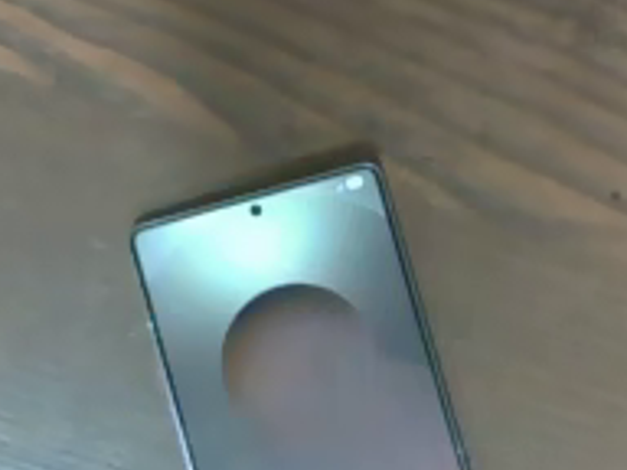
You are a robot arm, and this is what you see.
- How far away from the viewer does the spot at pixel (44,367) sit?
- Maybe 0.312 m.
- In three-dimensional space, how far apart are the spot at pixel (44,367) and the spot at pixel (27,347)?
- Looks like 0.008 m.
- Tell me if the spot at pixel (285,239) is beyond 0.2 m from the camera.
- yes
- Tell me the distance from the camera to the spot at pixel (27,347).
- It's 0.312 m away.
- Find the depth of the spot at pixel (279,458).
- The spot at pixel (279,458) sits about 0.310 m away.
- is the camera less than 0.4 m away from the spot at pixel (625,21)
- yes
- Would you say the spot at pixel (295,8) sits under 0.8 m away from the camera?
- yes
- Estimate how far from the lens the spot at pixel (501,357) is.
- It's roughly 0.329 m from the lens.
